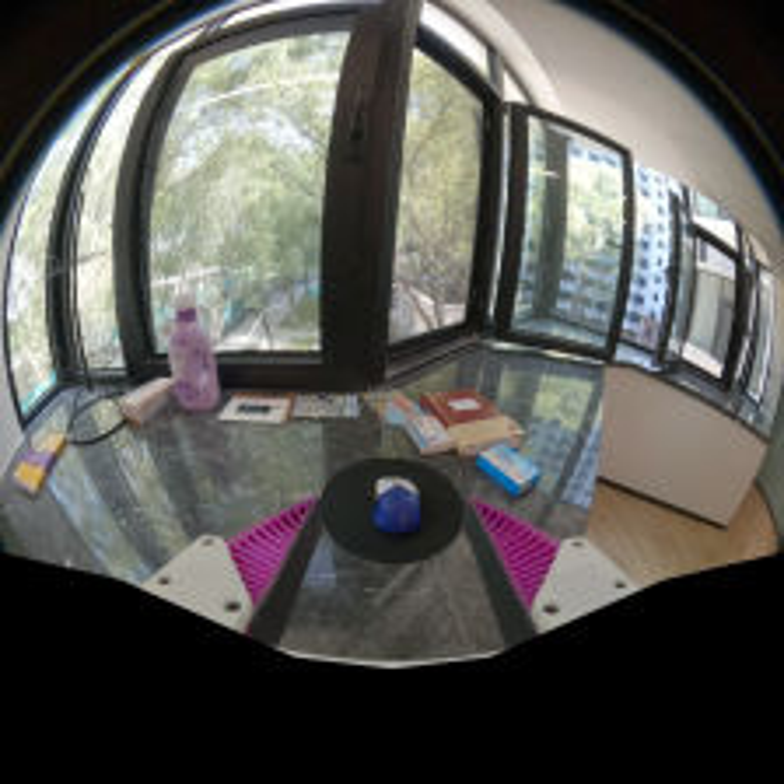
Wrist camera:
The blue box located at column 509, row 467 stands 1.1 inches high.
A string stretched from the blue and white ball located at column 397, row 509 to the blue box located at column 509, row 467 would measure 9.1 inches.
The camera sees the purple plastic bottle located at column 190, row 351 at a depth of 21.9 inches.
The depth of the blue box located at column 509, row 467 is 19.7 inches.
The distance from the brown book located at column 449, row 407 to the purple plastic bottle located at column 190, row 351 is 23.2 inches.
